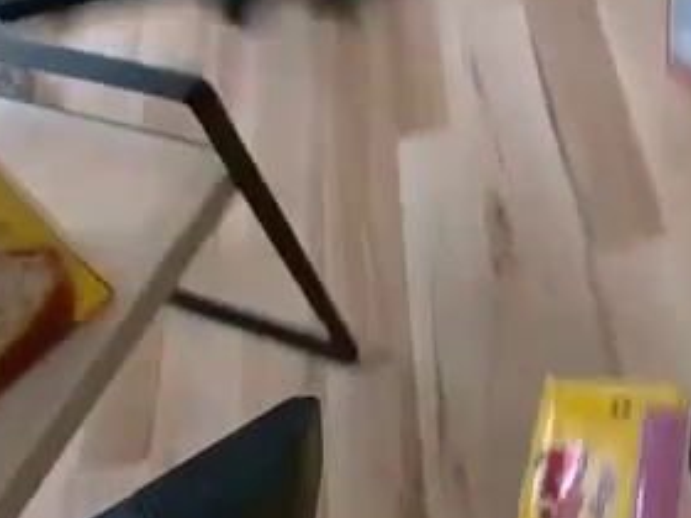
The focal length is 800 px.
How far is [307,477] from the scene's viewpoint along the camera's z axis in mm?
96

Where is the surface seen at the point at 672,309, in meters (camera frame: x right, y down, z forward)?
(0.154, 0.024, 0.361)

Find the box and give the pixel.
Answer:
(600,514)

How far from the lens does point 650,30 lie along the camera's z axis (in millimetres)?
468

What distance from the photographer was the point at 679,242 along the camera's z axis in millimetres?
380

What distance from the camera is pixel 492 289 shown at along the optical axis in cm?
39.5

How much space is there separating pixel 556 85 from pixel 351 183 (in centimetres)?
13.4

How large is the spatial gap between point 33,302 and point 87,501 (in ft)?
0.59

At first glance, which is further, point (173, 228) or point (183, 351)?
point (183, 351)

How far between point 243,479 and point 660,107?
16.27 inches

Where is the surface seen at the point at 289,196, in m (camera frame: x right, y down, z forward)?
(-0.030, -0.036, 0.470)

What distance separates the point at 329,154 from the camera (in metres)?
0.48

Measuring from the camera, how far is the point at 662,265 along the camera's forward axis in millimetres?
376

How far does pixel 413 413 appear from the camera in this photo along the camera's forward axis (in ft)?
1.21

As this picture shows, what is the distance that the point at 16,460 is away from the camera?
23.6 cm

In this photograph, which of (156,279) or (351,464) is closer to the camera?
(156,279)

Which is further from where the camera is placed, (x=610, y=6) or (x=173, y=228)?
(x=610, y=6)

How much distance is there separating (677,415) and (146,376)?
0.26 metres
